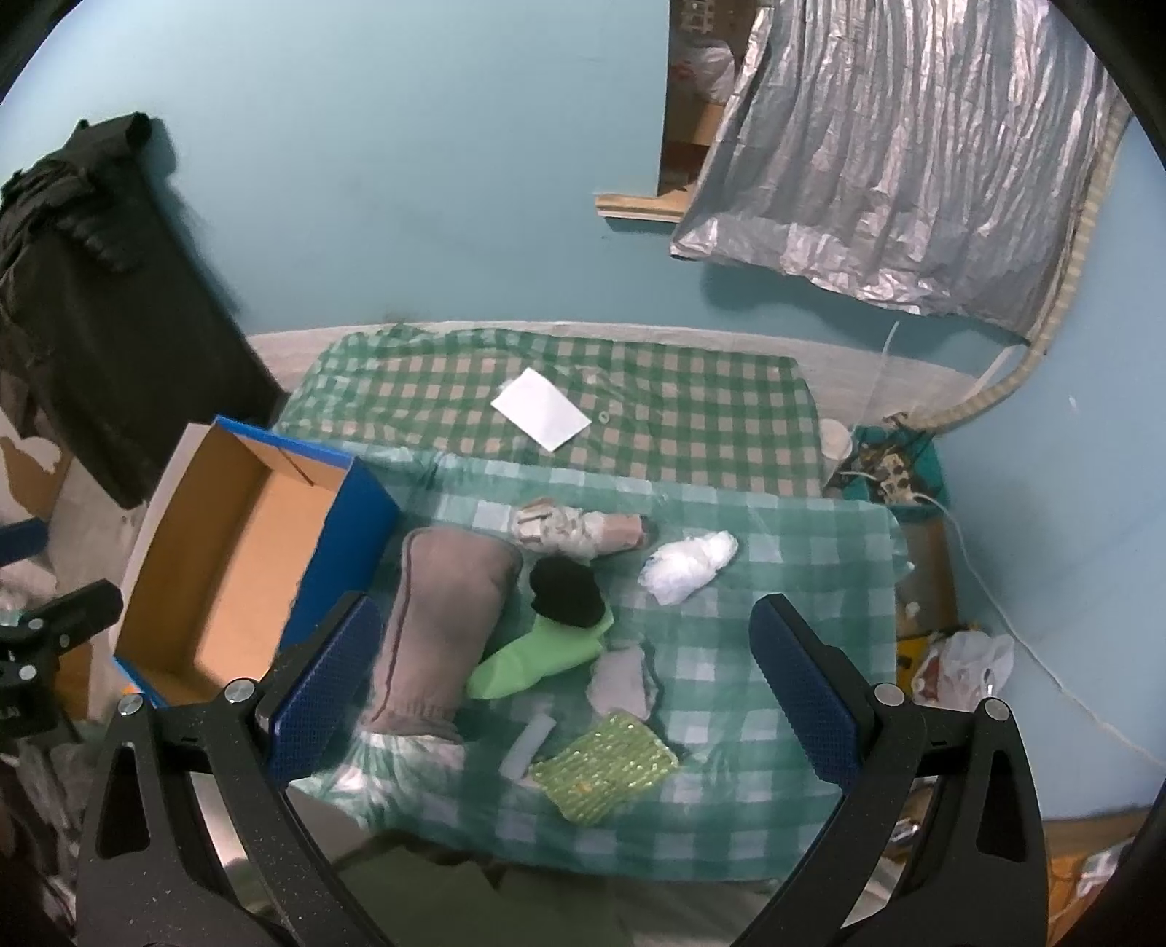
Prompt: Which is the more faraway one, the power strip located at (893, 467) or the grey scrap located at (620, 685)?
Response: The power strip.

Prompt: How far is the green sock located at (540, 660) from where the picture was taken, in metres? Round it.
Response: 0.37 m.

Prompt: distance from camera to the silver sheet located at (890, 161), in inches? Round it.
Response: 18 in.

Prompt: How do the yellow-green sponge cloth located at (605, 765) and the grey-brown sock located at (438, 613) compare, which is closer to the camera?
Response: The yellow-green sponge cloth.

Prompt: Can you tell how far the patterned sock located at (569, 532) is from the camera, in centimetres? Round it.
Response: 39 cm.

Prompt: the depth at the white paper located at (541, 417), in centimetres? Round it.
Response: 90 cm.

